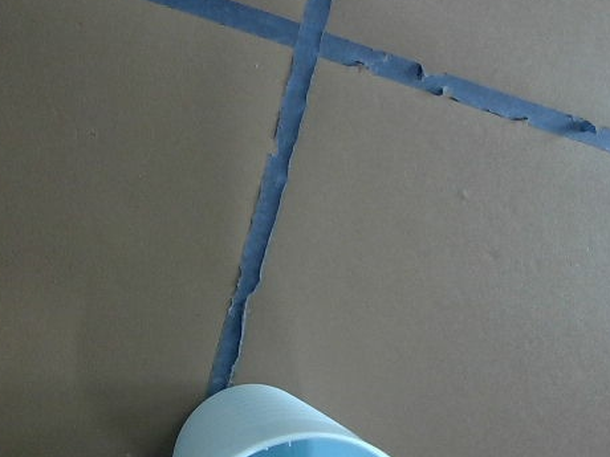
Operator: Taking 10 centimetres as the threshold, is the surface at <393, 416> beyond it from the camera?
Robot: yep
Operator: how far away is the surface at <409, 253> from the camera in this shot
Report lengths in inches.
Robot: I'd say 10.0 inches.
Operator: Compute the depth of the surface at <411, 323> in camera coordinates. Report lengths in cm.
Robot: About 25.6 centimetres from the camera.
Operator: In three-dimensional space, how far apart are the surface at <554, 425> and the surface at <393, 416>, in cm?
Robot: Estimated: 7.7 centimetres.
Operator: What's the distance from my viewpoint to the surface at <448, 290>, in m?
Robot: The depth is 0.259 metres.
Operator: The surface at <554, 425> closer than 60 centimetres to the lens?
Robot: yep
